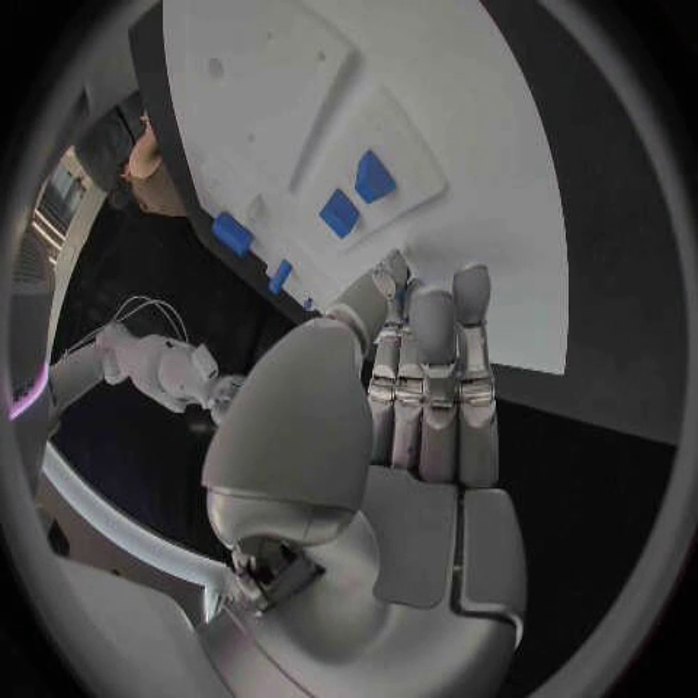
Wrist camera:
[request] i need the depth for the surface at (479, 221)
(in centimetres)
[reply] Looks like 9 cm.
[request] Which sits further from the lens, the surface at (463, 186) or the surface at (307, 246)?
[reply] The more distant is the surface at (307, 246).
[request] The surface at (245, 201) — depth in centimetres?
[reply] 17 cm, roughly.
